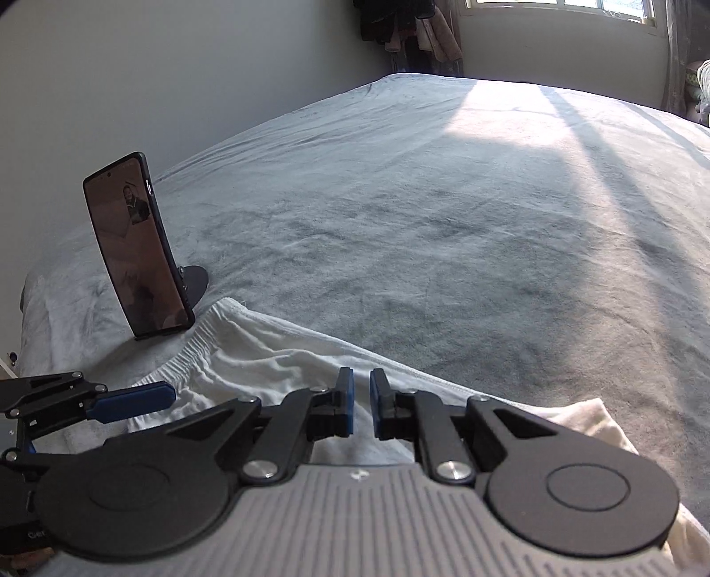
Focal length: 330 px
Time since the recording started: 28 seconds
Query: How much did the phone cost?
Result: Can't tell from the photo.
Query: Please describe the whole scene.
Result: A black gripper is held over a bed covered with a grey sheet, with a white piece of clothing laid out in front of it. A phone is propped upright on the left, and sunlight from a window falls across the far side of the bed. Some clothes hang in the background.
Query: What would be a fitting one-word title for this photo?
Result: Bedroom
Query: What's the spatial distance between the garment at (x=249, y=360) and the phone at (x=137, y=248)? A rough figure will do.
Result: 15 cm.
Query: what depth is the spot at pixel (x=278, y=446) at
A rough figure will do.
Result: 7 cm.
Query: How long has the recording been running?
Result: 28 seconds
